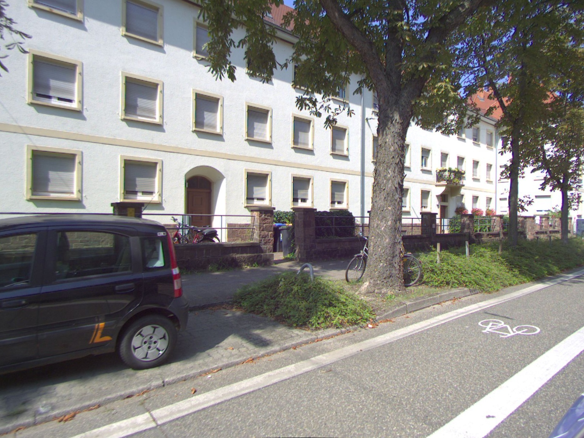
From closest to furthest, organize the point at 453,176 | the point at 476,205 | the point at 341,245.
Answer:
the point at 341,245 < the point at 453,176 < the point at 476,205

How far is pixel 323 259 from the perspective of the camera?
11.6m

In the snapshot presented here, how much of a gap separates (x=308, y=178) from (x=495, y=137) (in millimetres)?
23398

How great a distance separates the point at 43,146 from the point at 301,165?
10929mm

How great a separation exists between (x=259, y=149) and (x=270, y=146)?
24.8 inches

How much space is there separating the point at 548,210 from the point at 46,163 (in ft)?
116

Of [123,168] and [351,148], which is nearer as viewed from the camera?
[123,168]

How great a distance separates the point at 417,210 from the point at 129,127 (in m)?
19.2

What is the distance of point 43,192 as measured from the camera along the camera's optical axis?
12285mm

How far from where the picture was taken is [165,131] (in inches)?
574

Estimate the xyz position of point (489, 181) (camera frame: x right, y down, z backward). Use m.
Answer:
(18.01, -3.32, -32.51)

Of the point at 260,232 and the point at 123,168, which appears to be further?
the point at 123,168

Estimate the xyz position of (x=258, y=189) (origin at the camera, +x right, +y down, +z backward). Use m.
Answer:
(-1.59, -1.38, -17.47)

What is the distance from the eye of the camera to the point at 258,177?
1747cm

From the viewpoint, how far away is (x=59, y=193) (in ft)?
41.2

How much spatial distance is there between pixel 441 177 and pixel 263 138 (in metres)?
15.7

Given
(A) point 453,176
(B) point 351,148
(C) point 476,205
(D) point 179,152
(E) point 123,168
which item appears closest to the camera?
(E) point 123,168

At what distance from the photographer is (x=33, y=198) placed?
11.9m

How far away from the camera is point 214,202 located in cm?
1646

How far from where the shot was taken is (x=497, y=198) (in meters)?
33.5

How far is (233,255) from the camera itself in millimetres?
9657

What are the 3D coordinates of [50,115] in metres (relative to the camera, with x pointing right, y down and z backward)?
(-8.00, -3.30, -12.23)

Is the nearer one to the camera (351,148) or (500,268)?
(500,268)
